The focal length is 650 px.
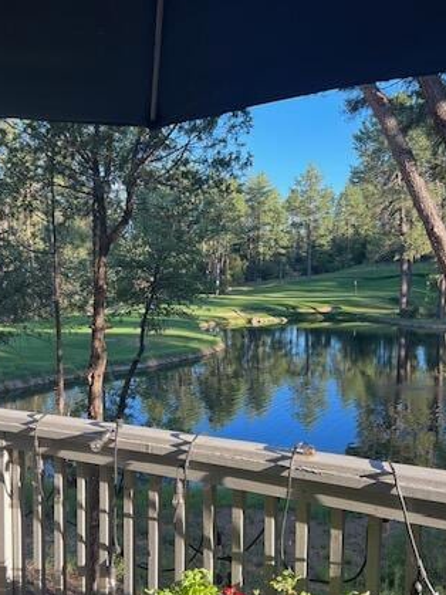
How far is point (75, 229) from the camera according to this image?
9301 mm

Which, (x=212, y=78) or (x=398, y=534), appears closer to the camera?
(x=212, y=78)

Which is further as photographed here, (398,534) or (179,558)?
(398,534)

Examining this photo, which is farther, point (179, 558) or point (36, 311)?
point (36, 311)

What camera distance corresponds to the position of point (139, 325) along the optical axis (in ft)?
31.4

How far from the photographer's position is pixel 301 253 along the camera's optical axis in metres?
45.2

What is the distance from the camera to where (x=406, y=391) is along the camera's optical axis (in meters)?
14.3

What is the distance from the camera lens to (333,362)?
18876 millimetres

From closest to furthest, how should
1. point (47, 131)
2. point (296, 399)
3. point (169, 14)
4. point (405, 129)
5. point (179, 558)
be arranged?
point (169, 14)
point (179, 558)
point (405, 129)
point (47, 131)
point (296, 399)

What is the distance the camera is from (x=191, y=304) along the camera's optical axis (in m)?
9.42

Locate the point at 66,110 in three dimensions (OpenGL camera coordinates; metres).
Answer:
(-0.45, 0.53, -1.88)

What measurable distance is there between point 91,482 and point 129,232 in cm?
680

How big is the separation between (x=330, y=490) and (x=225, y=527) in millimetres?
6107

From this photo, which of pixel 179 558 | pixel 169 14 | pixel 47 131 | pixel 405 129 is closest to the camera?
pixel 169 14

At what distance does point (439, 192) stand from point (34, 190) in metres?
5.14

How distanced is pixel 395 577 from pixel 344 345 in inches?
696

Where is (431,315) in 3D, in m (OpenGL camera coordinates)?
(8.33, -0.78, -26.68)

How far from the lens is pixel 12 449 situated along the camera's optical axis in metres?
2.06

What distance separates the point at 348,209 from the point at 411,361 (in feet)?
82.6

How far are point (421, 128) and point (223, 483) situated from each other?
6.16 meters

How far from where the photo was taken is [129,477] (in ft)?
6.09

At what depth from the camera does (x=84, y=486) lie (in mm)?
1954

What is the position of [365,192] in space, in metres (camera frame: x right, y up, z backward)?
(6.12, 4.48, -28.81)
